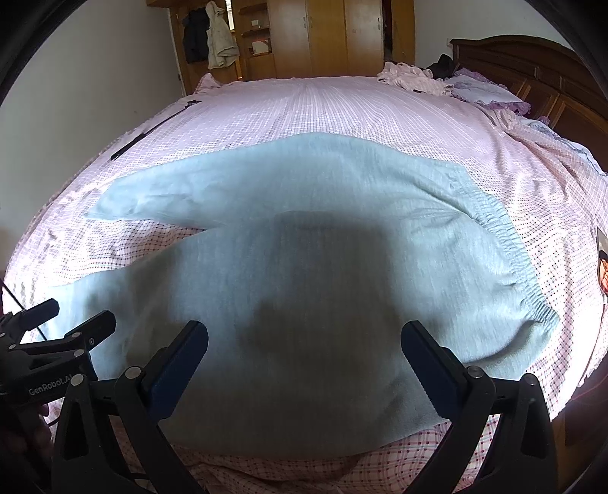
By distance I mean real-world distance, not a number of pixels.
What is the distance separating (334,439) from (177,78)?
3843 mm

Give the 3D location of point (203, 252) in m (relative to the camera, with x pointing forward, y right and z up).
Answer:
(0.196, -0.089, 0.001)

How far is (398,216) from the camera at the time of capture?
21.2 cm

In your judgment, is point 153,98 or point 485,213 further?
point 153,98

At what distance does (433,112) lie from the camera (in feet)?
1.650

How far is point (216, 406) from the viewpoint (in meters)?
0.118

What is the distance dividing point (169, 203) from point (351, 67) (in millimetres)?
2724

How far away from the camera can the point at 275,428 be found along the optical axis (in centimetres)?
10.9

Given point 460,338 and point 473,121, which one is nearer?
point 460,338

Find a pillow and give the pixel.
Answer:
[482, 91]

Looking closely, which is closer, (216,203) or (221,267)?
(221,267)

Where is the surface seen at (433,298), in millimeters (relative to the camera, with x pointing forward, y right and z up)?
(154, 98, -33)

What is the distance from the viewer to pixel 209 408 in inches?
4.62

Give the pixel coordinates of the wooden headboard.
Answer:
[532, 76]

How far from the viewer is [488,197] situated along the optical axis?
0.208 meters

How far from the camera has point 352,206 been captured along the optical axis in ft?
0.755

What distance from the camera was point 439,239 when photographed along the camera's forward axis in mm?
186

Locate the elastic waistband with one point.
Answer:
[509, 243]

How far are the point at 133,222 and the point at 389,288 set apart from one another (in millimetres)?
309

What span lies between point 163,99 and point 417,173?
10.643 ft
